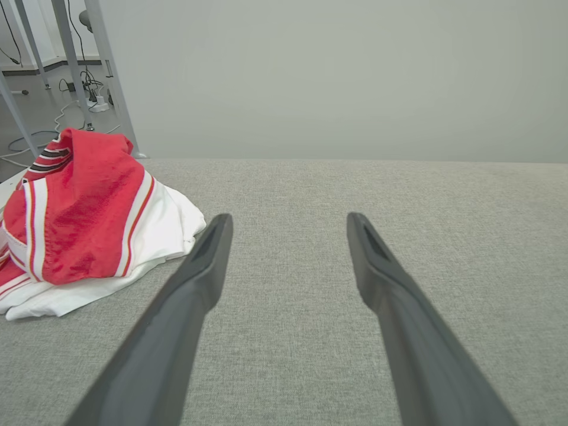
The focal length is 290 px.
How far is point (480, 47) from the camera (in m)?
0.544
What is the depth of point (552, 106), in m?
0.607
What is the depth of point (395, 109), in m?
0.623
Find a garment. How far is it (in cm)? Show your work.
Position in the image: (83, 231)
Edge pixels: (4, 314), (146, 171)
Span in the image = √((146 - 4)² + (314 - 171)²) = 202 px
True span ≈ 16.0 cm
Depth = focal length · true span / span in the image = 290 · 16.0 / 202 = 23.0 cm
